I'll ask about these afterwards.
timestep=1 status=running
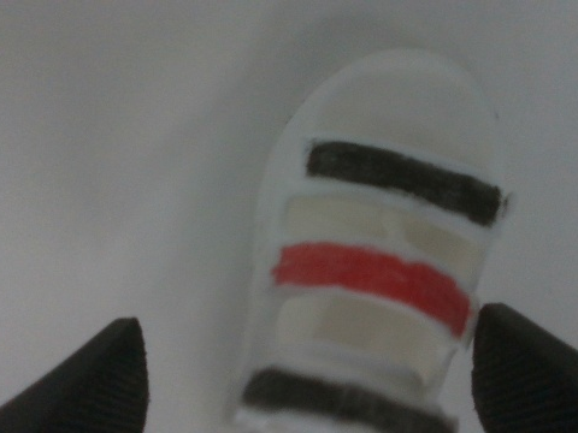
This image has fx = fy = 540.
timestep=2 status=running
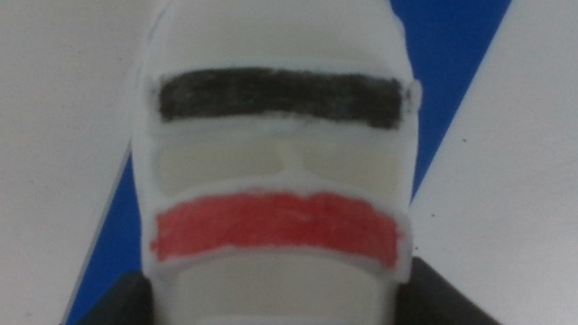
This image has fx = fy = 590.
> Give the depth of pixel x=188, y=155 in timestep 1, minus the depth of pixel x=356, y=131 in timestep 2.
4.8 cm
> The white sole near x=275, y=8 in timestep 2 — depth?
9.8 cm
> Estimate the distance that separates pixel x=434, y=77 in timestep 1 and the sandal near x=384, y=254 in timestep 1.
5.0 cm
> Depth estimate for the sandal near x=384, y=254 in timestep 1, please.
9.4 cm
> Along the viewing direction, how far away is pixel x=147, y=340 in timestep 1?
14.9 cm
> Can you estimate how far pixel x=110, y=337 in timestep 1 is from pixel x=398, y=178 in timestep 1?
6.2 cm
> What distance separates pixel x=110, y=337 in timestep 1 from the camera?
10.5 cm
